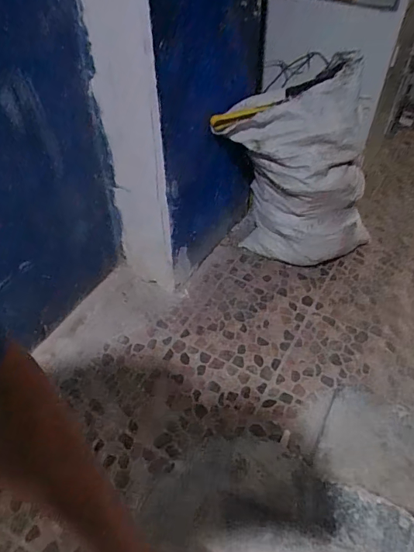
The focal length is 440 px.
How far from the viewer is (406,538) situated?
569 millimetres

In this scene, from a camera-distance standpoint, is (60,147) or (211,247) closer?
(60,147)

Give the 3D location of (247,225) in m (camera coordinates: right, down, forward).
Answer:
(0.146, -0.180, 1.565)

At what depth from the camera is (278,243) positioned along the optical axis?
4.907 ft

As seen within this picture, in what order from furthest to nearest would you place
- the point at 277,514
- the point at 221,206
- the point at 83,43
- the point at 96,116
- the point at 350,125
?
the point at 221,206 > the point at 350,125 > the point at 96,116 > the point at 83,43 > the point at 277,514

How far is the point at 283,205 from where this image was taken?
4.539 ft

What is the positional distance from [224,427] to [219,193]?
758mm

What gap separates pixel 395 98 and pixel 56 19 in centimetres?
164.5

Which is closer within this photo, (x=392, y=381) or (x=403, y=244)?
(x=392, y=381)

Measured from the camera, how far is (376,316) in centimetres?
140.4

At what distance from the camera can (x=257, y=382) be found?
1.24 meters

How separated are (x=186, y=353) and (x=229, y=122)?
27.11 inches

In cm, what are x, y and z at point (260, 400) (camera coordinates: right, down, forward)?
(14.9, 34.3, 120.0)

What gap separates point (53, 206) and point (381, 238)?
117.2cm

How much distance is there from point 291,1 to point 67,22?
801 millimetres

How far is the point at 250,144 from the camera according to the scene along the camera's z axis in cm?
124.5

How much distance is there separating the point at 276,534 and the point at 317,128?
1.01 m

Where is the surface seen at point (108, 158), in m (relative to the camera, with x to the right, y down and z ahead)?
(-0.275, -0.326, 1.210)

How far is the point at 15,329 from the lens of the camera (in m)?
1.33

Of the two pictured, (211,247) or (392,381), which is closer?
(392,381)

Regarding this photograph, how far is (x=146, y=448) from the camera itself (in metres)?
1.13

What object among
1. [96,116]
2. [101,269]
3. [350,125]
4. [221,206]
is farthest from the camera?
[221,206]

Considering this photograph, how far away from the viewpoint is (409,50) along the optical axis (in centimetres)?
183.4
